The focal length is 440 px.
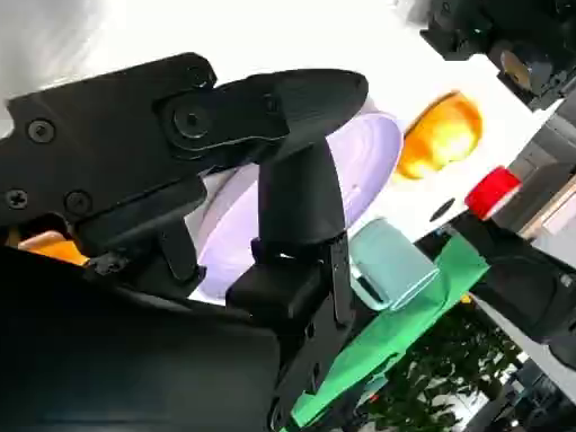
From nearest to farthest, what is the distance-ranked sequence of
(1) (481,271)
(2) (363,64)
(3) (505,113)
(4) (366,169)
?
(2) (363,64) → (4) (366,169) → (3) (505,113) → (1) (481,271)

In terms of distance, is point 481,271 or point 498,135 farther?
point 481,271

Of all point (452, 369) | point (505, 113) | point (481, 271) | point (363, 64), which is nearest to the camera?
point (363, 64)

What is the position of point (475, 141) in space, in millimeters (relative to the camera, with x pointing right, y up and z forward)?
(176, 70, 418)

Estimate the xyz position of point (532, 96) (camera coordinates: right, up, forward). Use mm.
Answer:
(136, 67, 246)

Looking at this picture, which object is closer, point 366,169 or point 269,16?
point 269,16

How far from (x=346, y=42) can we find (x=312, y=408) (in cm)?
82.4

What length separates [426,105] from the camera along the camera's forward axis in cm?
39.9

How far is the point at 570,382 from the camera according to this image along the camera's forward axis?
2.584 metres

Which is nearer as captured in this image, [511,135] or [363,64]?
[363,64]

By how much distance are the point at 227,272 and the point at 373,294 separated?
23.2 cm

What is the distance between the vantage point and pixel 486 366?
4080mm

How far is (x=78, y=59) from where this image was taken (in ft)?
0.545

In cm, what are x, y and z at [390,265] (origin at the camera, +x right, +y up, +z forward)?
(12.1, -5.9, 52.2)

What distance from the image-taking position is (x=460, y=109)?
1.313 ft

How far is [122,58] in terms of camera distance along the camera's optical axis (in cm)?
17.8

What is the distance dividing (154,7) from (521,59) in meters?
0.176

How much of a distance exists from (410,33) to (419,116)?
0.396ft

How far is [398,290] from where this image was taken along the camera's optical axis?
1.672ft

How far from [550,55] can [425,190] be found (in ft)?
1.228

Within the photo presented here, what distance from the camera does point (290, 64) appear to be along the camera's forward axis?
9.70 inches

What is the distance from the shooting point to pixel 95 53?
169 mm

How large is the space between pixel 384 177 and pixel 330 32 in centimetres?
17.5
